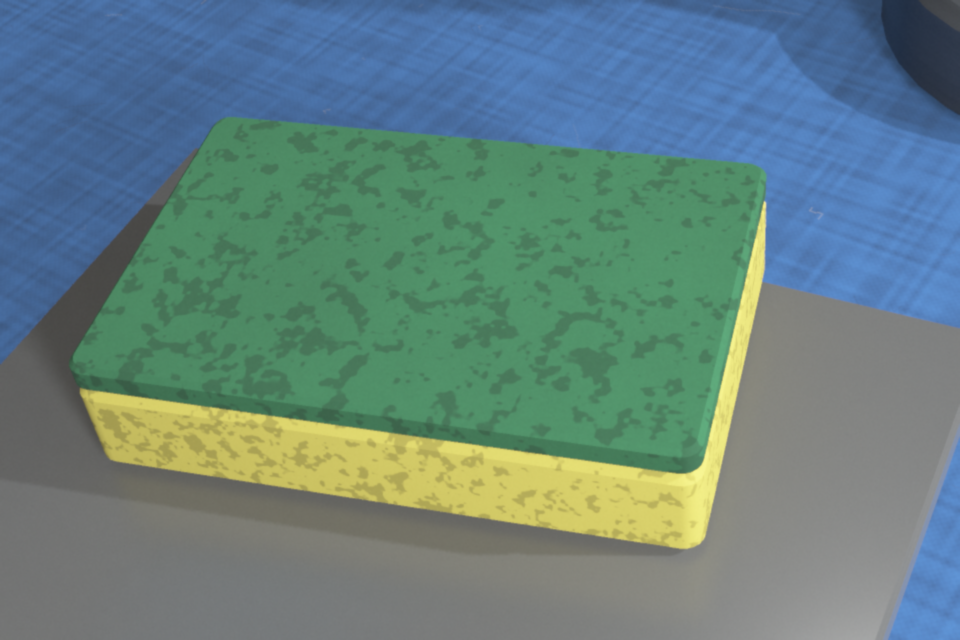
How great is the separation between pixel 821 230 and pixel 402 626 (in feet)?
0.723

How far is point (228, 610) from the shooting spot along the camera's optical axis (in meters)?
0.271

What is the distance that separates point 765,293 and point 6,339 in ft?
0.757

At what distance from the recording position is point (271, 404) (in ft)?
0.886

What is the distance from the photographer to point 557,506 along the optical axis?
10.56 inches

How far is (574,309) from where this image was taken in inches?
10.85

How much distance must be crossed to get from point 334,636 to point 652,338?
72 mm

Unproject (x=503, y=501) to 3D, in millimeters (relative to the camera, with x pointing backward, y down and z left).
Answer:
(-271, 31, -4)

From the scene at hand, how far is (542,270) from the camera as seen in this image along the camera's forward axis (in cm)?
28.3

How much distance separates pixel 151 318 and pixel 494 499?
6.9 cm

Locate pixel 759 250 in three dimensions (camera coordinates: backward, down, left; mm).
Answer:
(-299, -13, -52)

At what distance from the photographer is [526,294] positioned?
11.00 inches

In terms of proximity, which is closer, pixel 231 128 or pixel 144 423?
pixel 144 423

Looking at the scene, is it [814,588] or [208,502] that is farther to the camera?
[208,502]

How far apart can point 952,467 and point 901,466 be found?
110mm

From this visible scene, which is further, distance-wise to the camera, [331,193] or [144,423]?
[331,193]

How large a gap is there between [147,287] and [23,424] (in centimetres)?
4.0

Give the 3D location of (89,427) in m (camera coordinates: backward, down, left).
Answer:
(-0.305, 0.020, 0.074)

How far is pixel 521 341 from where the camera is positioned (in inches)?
10.69

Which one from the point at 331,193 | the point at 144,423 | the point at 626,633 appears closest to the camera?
the point at 626,633

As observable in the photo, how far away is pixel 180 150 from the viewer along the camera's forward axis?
0.499 m

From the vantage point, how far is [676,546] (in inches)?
10.52

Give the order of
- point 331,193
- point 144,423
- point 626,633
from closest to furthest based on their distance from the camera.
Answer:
1. point 626,633
2. point 144,423
3. point 331,193
